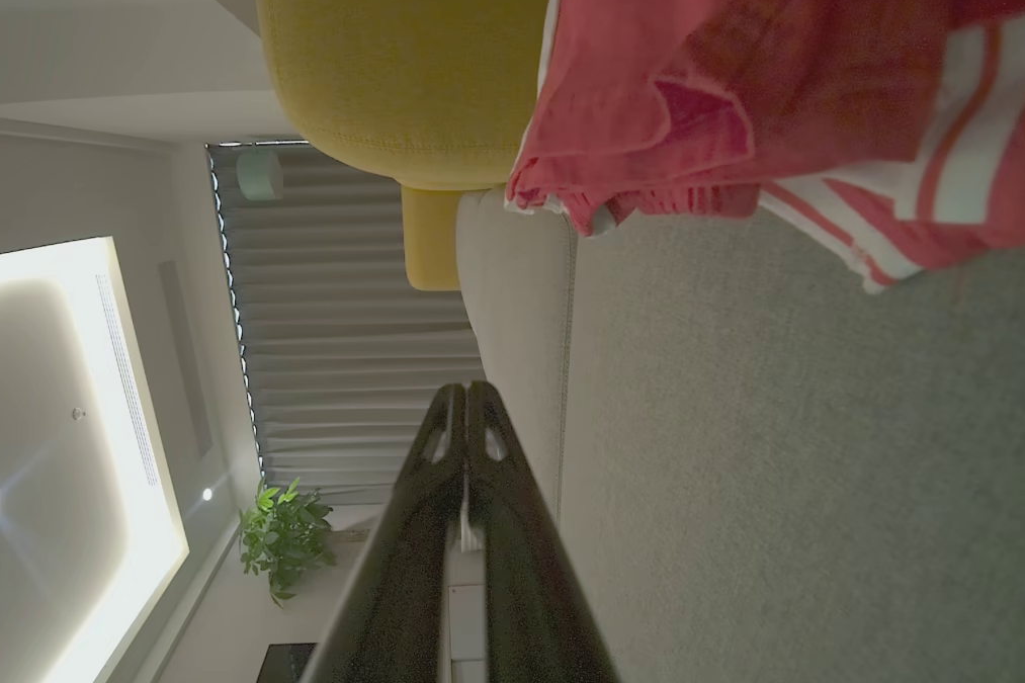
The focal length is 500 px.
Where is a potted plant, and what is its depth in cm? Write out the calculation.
Location: (283, 524)
Opposite edges: (244, 564), (321, 504)
Span in pixels = √((321 − 244)² + (564 − 504)²) = 98 px
True span ≈ 69.5 cm
Distance = focal length × true span ÷ span in pixels = 500 × 69.5 ÷ 98 = 354.6 cm
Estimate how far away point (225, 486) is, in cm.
433.5
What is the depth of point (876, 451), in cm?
13.1
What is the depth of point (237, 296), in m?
3.88
